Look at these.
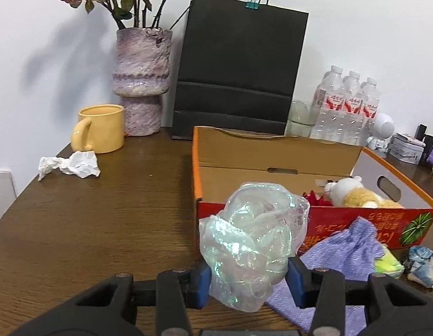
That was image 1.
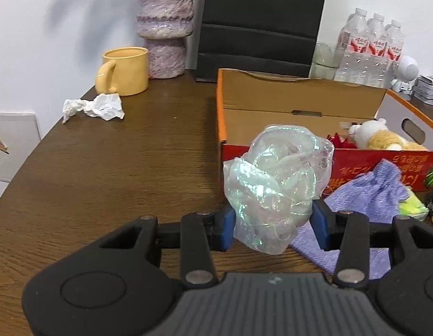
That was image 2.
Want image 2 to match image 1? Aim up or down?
Up
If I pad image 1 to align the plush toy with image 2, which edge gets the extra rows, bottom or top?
Bottom
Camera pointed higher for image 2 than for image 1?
No
